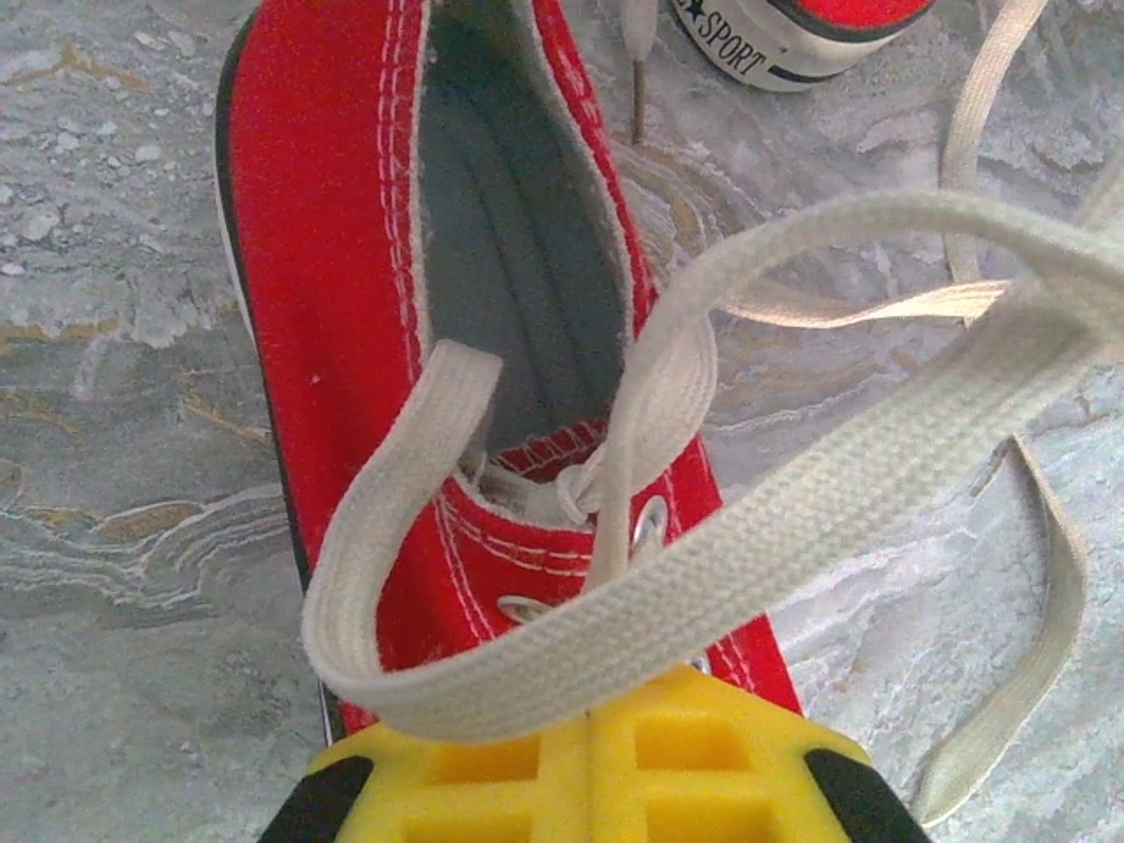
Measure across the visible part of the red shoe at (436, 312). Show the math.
Physical size ~ 5.8 cm
Opposite edges: (260, 351), (646, 266)
Size in the image = sqrt((646 - 260)**2 + (351 - 266)**2) = 395 px
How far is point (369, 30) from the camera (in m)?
0.087
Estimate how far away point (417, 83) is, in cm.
8.6
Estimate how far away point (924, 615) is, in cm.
19.1
